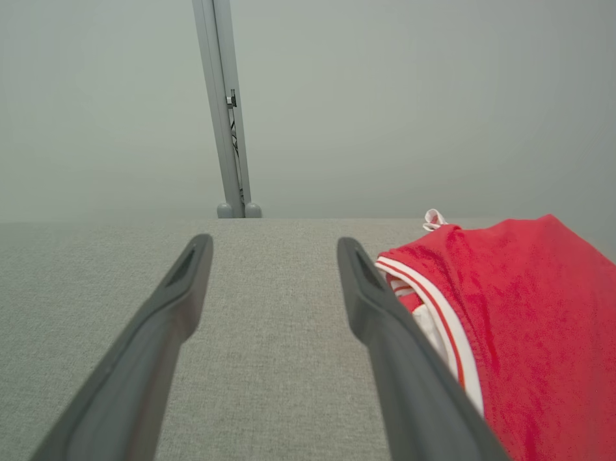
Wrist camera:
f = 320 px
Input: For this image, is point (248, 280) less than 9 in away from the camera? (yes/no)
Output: no
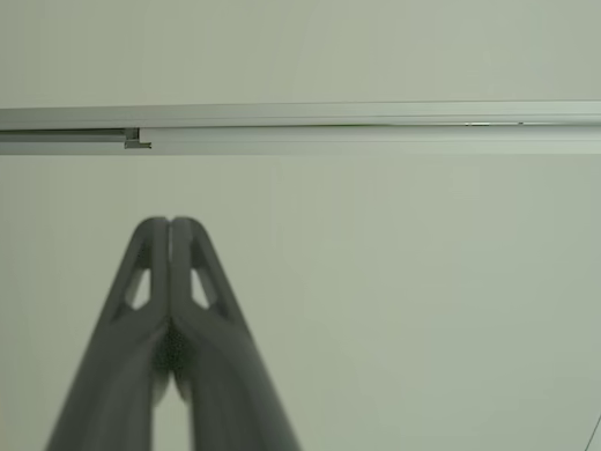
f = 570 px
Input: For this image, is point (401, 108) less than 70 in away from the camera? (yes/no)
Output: yes
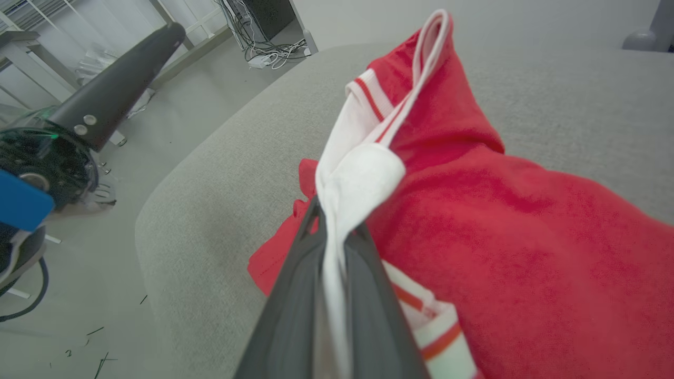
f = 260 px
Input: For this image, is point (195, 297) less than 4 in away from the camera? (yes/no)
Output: no
